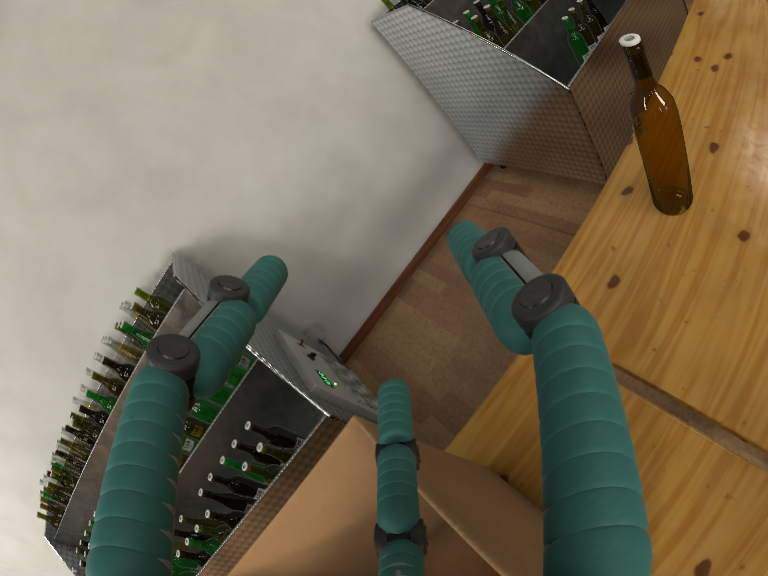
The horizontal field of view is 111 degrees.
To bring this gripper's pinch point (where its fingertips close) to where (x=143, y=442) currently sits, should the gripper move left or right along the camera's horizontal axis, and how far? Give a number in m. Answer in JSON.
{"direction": "left", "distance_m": 0.045}

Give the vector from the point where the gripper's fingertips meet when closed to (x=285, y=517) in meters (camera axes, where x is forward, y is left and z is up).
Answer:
(0.180, 0.096, -0.220)

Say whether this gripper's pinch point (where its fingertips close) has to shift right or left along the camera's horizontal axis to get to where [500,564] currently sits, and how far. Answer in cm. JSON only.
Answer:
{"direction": "right", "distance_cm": 7.8}

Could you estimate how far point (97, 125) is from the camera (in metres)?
1.11

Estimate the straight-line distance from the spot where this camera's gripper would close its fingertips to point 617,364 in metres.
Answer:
0.47

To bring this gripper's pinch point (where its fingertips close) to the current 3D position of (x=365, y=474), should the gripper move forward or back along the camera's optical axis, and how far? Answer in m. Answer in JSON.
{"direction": "forward", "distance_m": 0.219}

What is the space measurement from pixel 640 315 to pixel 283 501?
113.0 cm

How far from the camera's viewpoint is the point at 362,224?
1846 millimetres

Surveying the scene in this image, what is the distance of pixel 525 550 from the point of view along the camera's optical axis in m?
0.25

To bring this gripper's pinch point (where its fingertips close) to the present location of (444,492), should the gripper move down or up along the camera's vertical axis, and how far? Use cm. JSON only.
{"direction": "down", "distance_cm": 15.5}

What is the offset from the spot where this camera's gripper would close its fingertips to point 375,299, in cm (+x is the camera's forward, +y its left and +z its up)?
(186.7, 4.0, -4.7)

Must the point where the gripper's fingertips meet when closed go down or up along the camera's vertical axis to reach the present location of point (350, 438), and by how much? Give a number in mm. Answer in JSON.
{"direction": "down", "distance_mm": 131}

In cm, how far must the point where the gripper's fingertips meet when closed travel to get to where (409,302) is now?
183.3

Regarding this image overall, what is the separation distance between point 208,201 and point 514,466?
1428mm

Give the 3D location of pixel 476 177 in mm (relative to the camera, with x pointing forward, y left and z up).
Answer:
(2085, -509, 608)

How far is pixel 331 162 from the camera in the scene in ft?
5.45

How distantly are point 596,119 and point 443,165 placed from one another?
860 mm

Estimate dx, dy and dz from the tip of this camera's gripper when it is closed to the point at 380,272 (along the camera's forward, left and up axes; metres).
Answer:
(1.826, 0.014, 0.090)

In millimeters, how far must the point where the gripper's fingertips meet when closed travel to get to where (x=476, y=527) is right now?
199

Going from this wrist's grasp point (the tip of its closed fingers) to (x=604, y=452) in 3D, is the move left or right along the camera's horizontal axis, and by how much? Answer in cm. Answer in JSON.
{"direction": "right", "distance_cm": 3.6}
